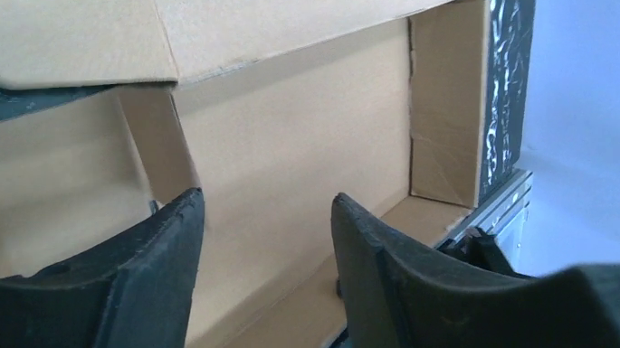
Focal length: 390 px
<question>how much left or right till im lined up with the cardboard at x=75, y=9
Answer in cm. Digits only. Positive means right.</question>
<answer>-5.3</answer>
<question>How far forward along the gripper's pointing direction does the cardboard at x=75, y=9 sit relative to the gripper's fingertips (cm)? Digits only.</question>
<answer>1.8</answer>
